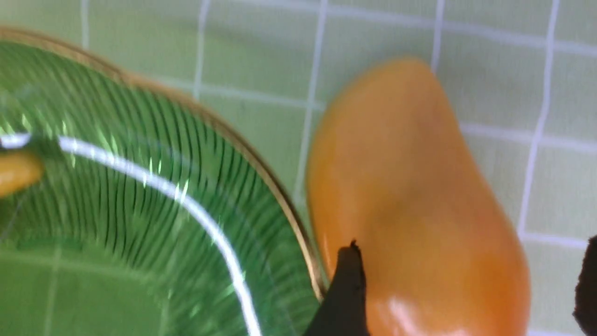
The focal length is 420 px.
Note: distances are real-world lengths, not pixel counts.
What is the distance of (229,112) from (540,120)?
132 millimetres

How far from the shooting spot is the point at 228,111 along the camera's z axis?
18.1 cm

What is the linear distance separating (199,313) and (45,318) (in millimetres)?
64

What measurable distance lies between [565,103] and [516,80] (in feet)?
0.07

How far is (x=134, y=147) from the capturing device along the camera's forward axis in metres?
0.18

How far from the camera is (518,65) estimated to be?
0.18 meters

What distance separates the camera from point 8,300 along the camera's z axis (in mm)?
177

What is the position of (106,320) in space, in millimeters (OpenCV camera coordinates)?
(-84, 61, 179)

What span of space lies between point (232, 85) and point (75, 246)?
9.4cm

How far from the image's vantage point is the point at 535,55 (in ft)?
0.59

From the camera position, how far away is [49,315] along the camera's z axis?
0.585 feet

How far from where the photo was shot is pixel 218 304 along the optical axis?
0.18 m

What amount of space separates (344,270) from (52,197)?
0.458 feet

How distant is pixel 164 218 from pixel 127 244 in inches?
0.75

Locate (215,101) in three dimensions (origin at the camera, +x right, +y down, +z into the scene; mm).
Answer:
(-39, -32, 181)

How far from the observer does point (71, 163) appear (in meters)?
0.18

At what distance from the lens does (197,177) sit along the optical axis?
0.582ft

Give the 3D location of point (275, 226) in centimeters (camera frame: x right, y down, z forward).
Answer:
(-1.3, 2.1, 17.6)
